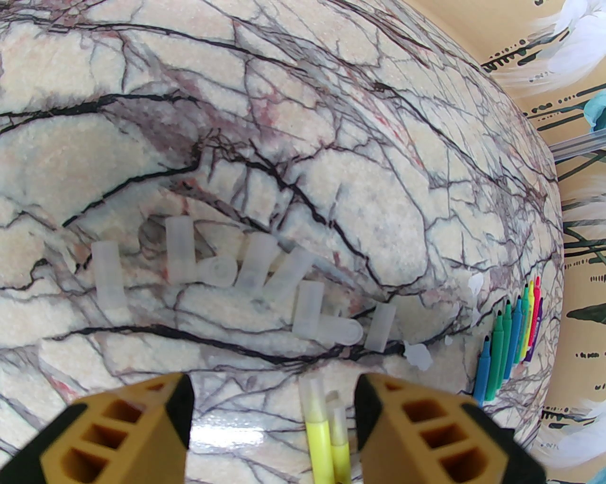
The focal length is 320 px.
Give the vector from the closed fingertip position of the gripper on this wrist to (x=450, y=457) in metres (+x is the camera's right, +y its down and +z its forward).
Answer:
(0.045, 0.005, -0.045)

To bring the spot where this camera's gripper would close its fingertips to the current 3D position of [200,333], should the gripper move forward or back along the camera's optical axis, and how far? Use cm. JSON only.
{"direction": "forward", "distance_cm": 7.8}

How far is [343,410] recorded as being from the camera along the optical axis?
0.199 m

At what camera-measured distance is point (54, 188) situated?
0.144 meters

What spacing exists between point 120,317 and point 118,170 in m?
0.083

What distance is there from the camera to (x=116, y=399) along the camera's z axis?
66mm

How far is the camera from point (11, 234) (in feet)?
0.427

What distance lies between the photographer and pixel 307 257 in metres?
0.203

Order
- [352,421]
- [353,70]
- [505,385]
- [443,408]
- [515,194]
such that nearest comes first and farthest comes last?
1. [443,408]
2. [352,421]
3. [353,70]
4. [505,385]
5. [515,194]

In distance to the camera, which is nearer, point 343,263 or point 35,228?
point 35,228

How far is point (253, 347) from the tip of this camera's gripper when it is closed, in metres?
0.093

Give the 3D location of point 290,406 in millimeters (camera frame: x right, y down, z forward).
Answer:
(10, 116, 186)

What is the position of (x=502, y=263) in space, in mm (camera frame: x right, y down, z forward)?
(285, 40, 316)

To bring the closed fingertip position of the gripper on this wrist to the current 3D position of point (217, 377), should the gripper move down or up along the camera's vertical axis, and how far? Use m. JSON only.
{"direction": "down", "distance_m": 0.040}

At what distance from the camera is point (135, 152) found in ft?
0.547

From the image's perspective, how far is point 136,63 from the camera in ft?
0.560

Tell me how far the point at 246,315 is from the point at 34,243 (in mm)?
134

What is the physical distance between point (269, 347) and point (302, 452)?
0.298ft

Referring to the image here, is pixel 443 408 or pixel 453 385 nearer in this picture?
pixel 443 408

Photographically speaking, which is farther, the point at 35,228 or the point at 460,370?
the point at 460,370

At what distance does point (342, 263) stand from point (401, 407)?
150 mm

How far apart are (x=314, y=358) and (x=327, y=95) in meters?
0.194

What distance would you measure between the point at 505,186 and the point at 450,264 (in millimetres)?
197

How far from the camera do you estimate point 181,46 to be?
18.4 cm

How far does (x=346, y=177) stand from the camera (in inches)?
8.82

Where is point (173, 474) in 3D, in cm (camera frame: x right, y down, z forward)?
(-2.8, 6.7, 6.3)

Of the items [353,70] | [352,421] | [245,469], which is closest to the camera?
[245,469]
